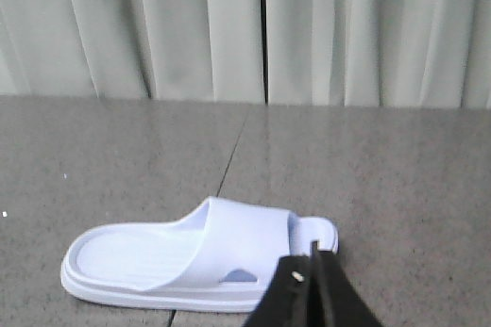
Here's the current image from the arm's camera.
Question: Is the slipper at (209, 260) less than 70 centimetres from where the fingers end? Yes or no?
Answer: yes

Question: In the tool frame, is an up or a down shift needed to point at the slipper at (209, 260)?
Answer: down

